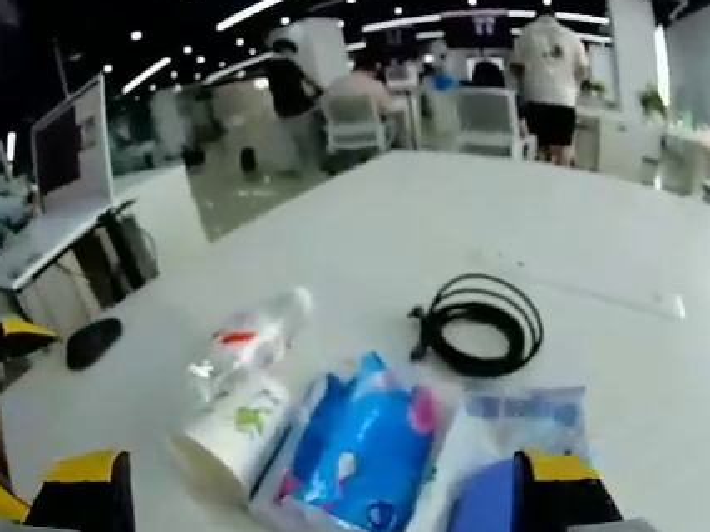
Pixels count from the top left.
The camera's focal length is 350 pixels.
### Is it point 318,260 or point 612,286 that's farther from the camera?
Point 318,260

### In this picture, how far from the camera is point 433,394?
260 mm

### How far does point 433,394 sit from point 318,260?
282 mm

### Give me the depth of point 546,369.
265 mm

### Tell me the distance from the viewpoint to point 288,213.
688 mm

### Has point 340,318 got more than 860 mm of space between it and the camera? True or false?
False

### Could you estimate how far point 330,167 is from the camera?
3466 mm

